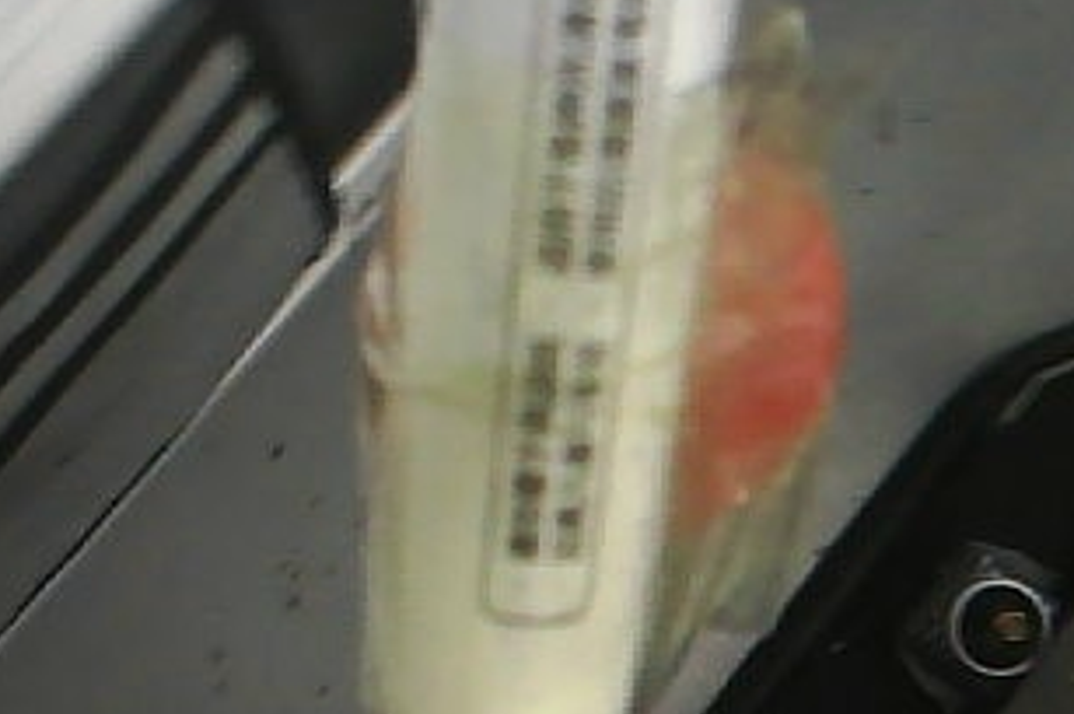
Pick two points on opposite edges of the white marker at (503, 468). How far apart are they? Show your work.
Real size ~ 1.6 cm
Endpoints: (377, 450), (668, 492)
Size in the image = sqrt((668 - 377)**2 + (492 - 450)**2) = 294 px
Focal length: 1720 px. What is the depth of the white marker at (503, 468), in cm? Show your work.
Distance = focal length * real size / size in the image = 1720 * 1.6 / 294 = 9.4 cm
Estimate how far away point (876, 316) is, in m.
1.044
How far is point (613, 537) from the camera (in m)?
0.094
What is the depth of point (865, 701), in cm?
92.0
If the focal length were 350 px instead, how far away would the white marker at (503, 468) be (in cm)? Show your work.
Distance = focal length * real size / size in the image = 350 * 1.6 / 294 = 1.9 cm
